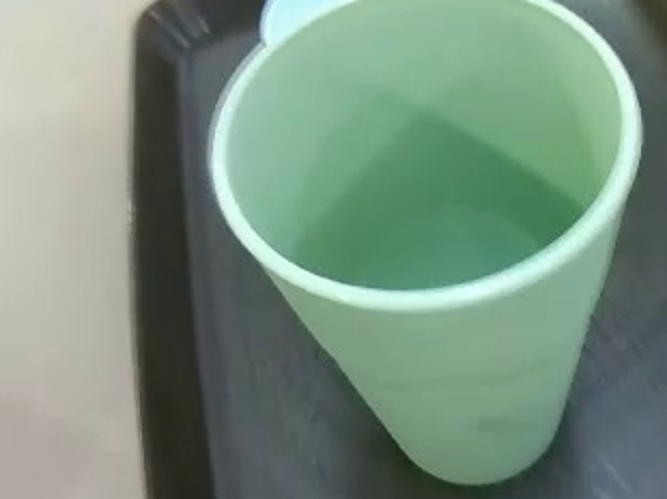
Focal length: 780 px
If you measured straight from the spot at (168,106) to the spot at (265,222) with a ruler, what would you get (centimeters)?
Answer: ~24.9 cm
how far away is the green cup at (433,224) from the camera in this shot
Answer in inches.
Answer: Roughly 9.7 in from the viewpoint.
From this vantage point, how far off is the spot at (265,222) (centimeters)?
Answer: I'd say 17.8 cm.
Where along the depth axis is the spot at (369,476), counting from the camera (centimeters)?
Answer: Its depth is about 28.1 cm.
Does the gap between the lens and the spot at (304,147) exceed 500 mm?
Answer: No
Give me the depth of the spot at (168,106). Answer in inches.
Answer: It's about 16.0 in away.
